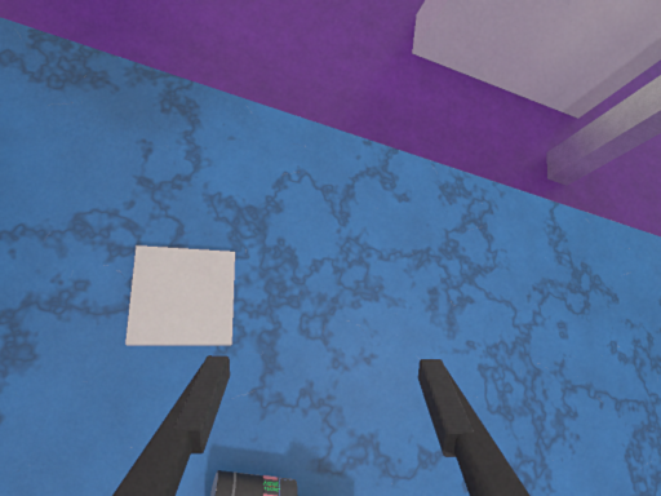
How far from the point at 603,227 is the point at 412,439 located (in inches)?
14.83

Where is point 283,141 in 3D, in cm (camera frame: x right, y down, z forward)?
(-4.9, -11.1, 46.5)

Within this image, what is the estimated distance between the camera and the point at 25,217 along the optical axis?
36.7 cm

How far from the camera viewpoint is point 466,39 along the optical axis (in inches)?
62.48

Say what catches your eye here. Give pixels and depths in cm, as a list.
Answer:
- tile [181,297]: 37.8 cm

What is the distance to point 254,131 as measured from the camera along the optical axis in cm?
45.9

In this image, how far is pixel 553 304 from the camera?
0.51 m

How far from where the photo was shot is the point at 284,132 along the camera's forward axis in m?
0.47

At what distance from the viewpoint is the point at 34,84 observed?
40.4cm

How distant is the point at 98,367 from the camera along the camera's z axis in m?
0.35

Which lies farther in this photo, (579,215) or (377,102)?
(377,102)

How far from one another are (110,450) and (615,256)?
586mm

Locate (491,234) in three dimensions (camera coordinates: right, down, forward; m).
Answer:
(0.184, -0.015, 0.512)

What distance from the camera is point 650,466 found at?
18.84 inches

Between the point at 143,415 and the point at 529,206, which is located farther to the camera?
the point at 529,206

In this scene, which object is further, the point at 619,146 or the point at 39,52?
the point at 619,146

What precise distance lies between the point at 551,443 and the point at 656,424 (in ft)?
0.49

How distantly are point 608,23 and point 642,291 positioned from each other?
50.87 inches
